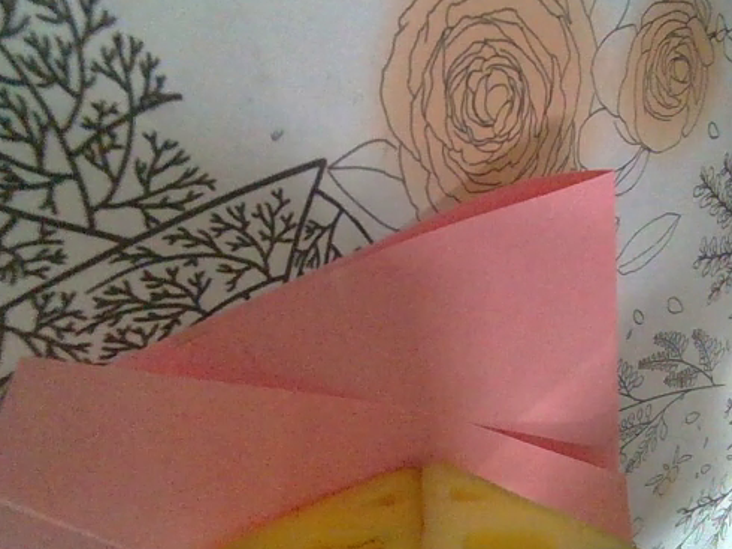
Estimate depth: the spot at (708, 356).
Maybe 135 mm.
Estimate depth: the spot at (634, 325).
Maybe 115 mm.
Estimate depth: the spot at (20, 486).
Maybe 63 mm.
Estimate depth: the spot at (496, 193).
Maybe 85 mm.
Estimate depth: the spot at (647, 449).
Maybe 131 mm.
